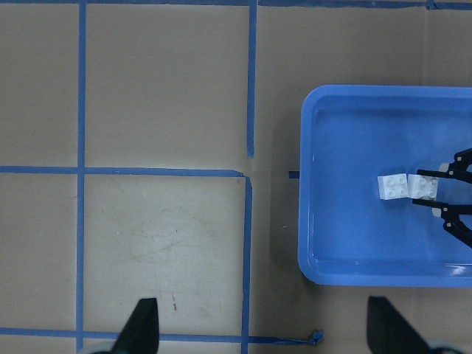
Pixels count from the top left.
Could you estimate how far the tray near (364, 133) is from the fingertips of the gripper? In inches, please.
14.9 inches
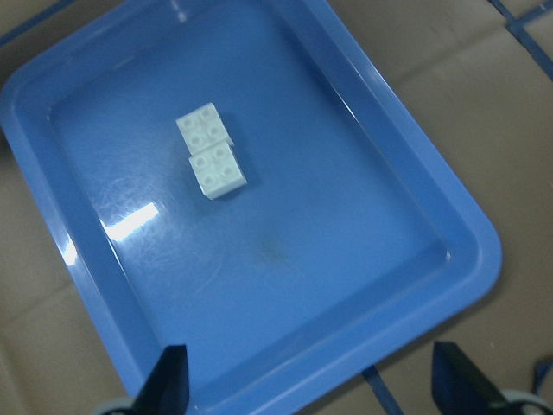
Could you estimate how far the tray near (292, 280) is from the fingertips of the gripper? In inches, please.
5.4 inches
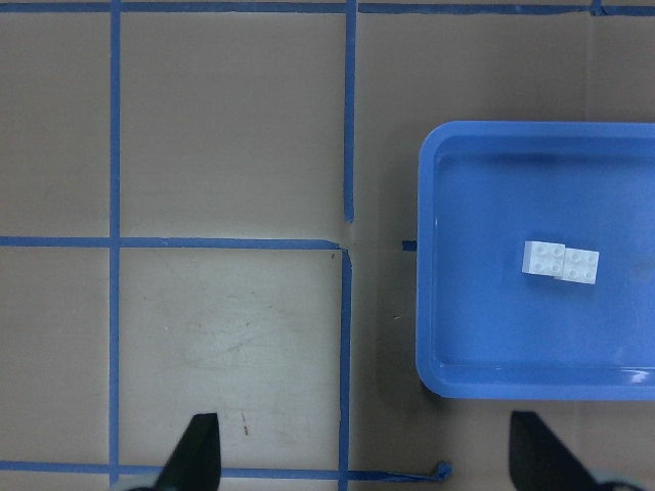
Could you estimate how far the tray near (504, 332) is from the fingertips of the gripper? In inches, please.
14.4 inches
